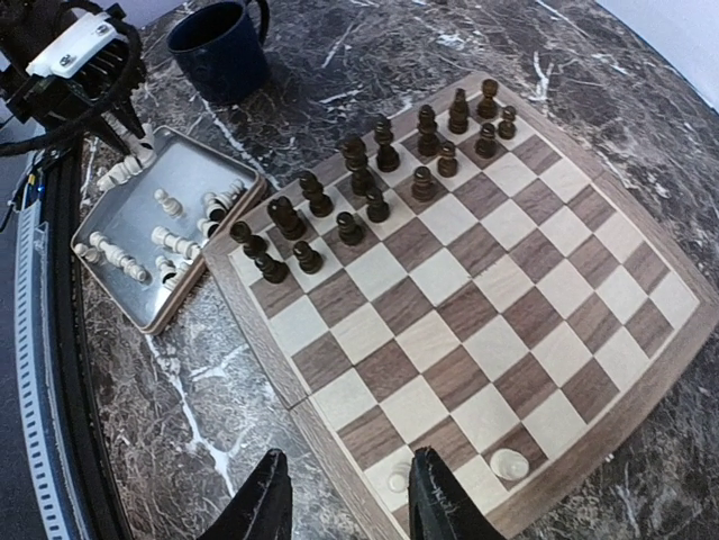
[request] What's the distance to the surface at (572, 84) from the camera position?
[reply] Somewhere near 309mm.
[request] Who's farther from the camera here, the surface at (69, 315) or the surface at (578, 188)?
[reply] The farther one is the surface at (69, 315).
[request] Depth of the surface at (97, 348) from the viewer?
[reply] That's 300mm.
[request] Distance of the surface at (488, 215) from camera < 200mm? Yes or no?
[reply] no
